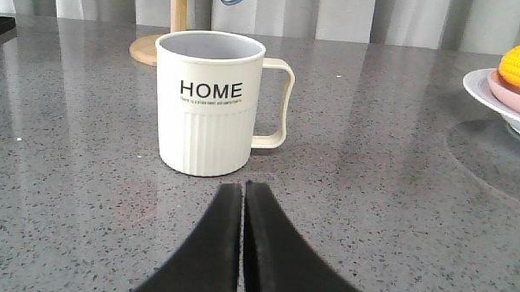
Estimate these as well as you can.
Input: Project the fingertip-to-plate at (474, 82) vector onto the approach axis: how long is it (millimeters)?
Output: 360 mm
Input: How far away is the cup at (210, 70) from the hand's fingertips (millimeters)?
Output: 181 mm
Input: The plate at (474, 82) is on the left or the right of the end effector?
Output: right
